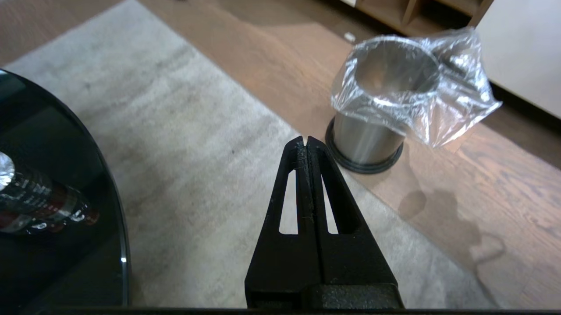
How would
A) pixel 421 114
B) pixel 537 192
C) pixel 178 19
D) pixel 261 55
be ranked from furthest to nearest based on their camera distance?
pixel 178 19
pixel 261 55
pixel 537 192
pixel 421 114

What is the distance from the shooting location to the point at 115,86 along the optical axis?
1.03 meters

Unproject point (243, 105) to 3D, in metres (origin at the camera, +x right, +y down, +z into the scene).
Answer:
(-0.123, -0.202, 0.969)

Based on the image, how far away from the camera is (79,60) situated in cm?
109.8

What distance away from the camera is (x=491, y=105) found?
1.696 ft

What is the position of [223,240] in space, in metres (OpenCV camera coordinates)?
(-0.151, 0.204, 0.773)

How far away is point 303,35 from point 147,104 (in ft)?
2.10

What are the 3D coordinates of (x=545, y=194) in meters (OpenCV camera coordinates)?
(0.741, 0.081, 0.793)

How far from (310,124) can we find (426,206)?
416 mm

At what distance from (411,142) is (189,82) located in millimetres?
776

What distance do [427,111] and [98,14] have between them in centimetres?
136.6

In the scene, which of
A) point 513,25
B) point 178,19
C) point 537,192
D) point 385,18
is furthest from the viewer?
point 178,19

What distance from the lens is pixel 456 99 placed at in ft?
1.81

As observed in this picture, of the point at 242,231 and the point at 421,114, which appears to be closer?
the point at 421,114

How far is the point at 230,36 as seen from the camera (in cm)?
113.5

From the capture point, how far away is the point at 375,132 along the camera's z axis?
2.250 ft

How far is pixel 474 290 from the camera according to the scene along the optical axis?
69.5 cm

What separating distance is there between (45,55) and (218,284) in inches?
44.57

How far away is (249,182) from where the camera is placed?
84.2cm

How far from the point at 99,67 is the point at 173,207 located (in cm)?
67.1

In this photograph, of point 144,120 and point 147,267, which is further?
point 144,120

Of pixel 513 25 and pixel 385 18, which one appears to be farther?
pixel 385 18

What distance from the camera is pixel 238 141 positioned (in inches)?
35.64
